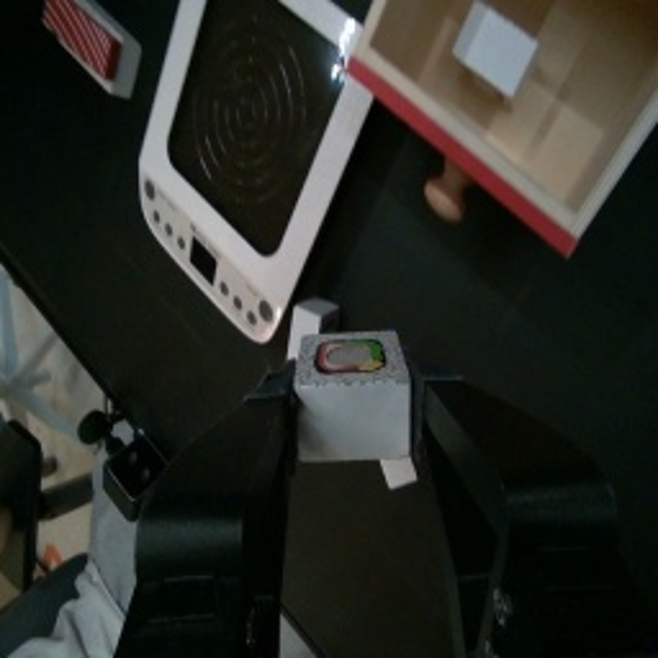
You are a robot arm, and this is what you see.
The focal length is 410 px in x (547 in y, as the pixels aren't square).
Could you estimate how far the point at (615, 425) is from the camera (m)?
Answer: 0.228 meters
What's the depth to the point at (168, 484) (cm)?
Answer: 7.8 centimeters
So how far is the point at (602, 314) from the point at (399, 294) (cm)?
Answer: 11.8 centimeters
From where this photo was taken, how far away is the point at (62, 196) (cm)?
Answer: 41.4 centimeters
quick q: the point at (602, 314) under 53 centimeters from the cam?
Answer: yes
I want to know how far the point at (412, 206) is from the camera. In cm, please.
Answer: 26.3 centimeters
